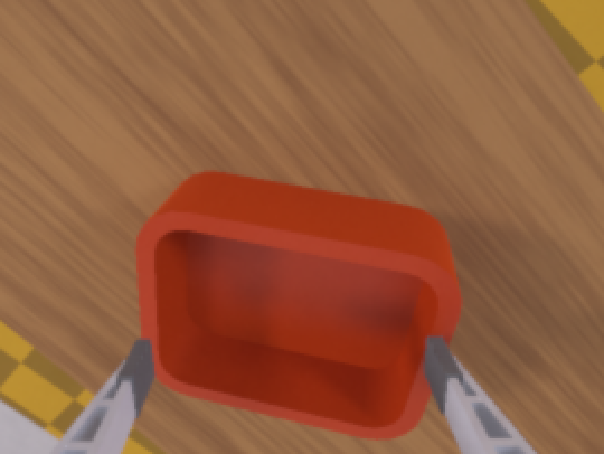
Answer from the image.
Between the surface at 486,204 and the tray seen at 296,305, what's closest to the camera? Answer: The surface at 486,204 is the nearer one.
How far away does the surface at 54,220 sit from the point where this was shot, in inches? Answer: I'd estimate 8.1 inches.
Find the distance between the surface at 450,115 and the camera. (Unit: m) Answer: 0.156 meters, roughly.
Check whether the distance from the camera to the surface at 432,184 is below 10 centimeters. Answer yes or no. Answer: No
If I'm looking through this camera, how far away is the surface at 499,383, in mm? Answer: It's 213 millimeters away.
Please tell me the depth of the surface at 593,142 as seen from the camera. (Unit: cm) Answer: I'd estimate 15.3 centimeters.
